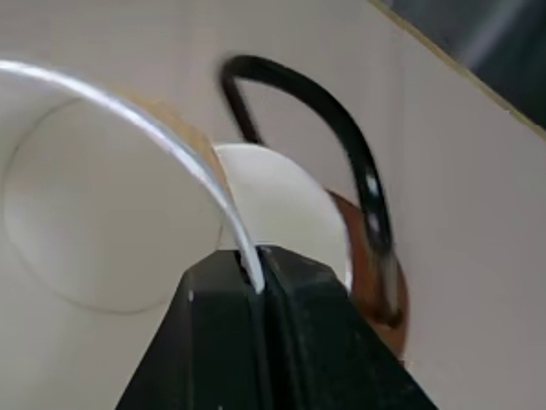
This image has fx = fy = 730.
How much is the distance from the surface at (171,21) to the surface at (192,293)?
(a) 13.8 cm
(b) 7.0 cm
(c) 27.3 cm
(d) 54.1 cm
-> c
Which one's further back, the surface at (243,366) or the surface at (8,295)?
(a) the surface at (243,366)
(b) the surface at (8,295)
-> b
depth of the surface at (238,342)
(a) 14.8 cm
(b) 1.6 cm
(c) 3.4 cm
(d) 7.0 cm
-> d
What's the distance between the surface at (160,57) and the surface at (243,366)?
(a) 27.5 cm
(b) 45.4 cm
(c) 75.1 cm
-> a
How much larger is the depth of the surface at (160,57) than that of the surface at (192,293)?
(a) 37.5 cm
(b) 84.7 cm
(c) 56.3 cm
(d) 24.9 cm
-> d
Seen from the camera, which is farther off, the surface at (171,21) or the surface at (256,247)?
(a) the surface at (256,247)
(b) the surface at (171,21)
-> b
